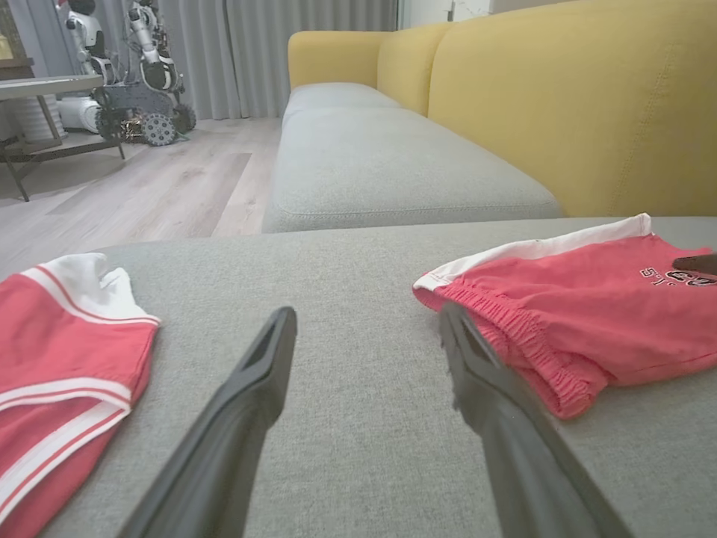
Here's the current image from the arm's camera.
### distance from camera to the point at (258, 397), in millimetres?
73 mm

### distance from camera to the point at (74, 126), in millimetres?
2845 mm

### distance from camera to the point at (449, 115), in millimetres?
1331 mm

